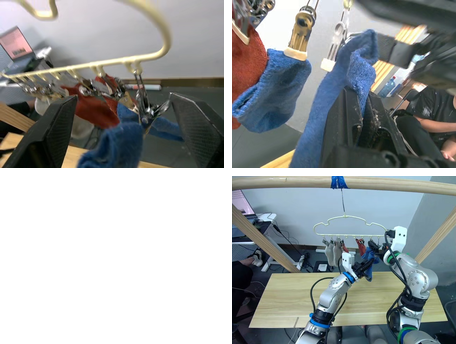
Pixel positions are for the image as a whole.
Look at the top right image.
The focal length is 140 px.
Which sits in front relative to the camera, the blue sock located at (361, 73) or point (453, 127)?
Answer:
blue sock located at (361, 73)
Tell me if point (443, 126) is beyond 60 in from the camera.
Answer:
No.
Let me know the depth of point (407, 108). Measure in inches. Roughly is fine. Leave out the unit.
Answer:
38
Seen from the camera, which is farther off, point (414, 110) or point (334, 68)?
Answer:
point (414, 110)
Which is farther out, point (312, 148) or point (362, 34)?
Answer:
point (362, 34)
